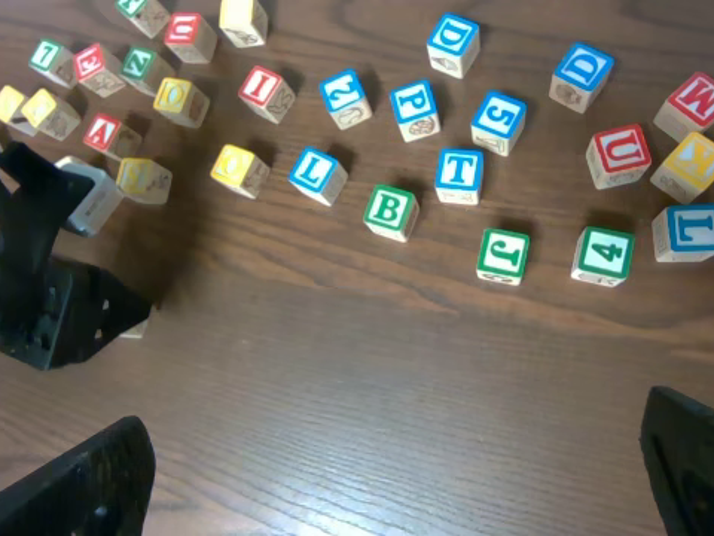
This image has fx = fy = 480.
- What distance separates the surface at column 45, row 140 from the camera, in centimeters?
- 48.8 centimeters.
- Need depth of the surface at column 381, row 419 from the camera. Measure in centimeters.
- 34.5 centimeters.
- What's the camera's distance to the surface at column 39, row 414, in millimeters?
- 426 millimeters.
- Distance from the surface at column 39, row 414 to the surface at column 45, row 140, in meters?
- 0.262 meters.
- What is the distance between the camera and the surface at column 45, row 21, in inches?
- 20.7 inches.
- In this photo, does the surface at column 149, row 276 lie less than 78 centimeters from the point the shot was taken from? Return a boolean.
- True
